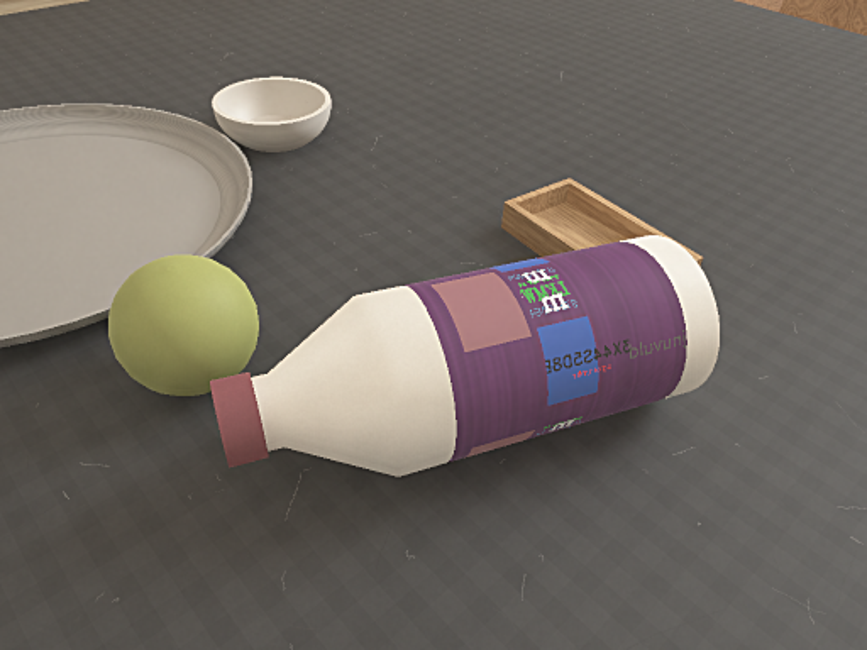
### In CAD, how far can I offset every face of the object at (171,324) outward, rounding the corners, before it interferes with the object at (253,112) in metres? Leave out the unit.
0.164

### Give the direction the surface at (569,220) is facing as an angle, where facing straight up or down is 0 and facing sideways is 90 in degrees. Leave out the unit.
0

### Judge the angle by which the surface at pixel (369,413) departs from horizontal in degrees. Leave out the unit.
64

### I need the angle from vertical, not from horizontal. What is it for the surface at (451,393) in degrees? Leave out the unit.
33

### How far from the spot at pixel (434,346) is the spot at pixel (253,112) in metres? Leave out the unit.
0.326

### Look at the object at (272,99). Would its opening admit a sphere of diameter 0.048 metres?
yep

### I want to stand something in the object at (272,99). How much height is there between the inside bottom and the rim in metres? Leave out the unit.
0.022

